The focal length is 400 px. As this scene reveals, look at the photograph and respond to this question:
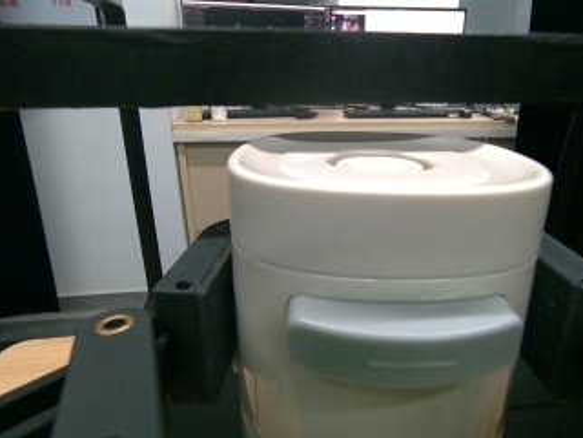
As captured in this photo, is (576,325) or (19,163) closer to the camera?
(576,325)

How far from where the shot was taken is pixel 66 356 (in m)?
0.502

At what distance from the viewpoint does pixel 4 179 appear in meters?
1.281

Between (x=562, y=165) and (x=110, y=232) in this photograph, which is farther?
(x=110, y=232)

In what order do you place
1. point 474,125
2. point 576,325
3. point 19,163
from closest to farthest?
1. point 576,325
2. point 19,163
3. point 474,125

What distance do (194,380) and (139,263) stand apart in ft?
5.375

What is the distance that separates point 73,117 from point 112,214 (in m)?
0.355

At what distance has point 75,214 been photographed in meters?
1.501

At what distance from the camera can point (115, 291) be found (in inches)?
63.96

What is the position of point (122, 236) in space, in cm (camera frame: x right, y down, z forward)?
(-63.3, 6.6, 155.6)

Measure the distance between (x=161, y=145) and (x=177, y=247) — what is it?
0.403m

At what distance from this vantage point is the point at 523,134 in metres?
1.335

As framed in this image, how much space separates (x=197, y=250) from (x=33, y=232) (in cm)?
150.8

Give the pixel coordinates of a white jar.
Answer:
(387,294)

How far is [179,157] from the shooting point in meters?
1.497

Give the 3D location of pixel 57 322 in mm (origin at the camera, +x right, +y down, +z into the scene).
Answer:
(-833, 369, 1486)

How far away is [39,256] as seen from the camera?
138.3 centimetres

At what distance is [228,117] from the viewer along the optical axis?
156.8 centimetres
